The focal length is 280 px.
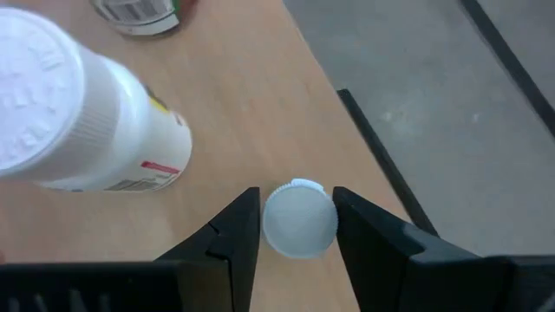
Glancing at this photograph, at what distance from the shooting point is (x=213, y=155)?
16.0 centimetres

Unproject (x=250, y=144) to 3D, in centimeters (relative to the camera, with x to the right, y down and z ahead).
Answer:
(-1.5, -0.5, 16.1)

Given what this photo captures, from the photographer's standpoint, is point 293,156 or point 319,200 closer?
point 319,200

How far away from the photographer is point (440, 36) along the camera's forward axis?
1.219 meters

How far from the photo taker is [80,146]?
0.248ft

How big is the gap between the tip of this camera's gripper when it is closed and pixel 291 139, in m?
0.059

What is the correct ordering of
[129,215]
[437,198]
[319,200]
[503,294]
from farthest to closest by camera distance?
[437,198] > [129,215] > [319,200] > [503,294]

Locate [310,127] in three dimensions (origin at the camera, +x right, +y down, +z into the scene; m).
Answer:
(0.020, -0.015, 0.164)

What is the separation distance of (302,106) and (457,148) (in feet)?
4.018

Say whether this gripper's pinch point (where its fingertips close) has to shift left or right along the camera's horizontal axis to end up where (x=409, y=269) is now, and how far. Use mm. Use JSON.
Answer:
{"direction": "right", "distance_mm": 18}

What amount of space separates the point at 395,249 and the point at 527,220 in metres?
1.458

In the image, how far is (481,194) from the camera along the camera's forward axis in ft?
3.686

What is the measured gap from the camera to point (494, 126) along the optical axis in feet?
3.818

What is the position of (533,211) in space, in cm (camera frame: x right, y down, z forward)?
(104.0, 23.3, 111.9)

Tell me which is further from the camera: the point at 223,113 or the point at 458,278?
the point at 223,113

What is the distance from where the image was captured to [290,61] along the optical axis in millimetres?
168

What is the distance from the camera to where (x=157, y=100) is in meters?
0.121

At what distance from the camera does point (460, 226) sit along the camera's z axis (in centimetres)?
110.2

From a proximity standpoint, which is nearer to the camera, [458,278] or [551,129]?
[458,278]

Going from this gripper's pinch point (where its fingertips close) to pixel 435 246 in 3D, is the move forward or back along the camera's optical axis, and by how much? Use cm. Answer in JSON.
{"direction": "back", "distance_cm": 4.6}

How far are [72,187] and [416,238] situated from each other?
0.105m

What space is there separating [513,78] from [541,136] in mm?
269

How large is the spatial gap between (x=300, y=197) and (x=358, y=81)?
46.37 inches

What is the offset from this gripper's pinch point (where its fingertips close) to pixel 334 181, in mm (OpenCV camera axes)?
(23, -2, 51)

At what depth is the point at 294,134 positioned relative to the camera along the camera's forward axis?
6.41 inches

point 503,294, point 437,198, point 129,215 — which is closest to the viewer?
point 503,294

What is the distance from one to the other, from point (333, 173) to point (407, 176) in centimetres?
108.6
